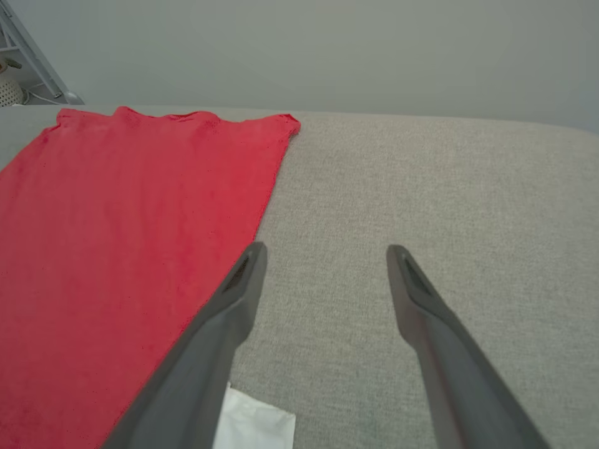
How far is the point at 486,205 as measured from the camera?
26.7 centimetres

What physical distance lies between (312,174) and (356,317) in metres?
0.15

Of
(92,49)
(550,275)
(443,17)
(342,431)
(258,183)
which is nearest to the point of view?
(342,431)

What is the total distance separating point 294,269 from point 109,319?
0.14m

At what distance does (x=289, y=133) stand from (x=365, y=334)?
0.24m

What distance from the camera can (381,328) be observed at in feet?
0.69

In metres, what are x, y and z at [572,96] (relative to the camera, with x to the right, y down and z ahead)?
(0.436, -0.205, 0.455)

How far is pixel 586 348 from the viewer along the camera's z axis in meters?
0.19

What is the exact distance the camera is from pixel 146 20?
1.867ft

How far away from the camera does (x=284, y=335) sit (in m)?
0.21

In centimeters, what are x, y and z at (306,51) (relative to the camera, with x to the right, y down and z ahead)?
(1.1, -29.9, 52.5)

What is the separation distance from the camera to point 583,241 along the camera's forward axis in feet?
0.78

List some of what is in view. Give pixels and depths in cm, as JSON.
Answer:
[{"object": "garment", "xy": [91, 250], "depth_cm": 27.8}]

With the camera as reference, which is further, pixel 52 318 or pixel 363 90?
pixel 363 90

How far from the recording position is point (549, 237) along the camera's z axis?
0.24 m

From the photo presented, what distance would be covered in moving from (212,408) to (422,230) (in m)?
0.23

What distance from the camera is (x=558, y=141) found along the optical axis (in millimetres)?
327

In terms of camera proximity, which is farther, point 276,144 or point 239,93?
point 239,93
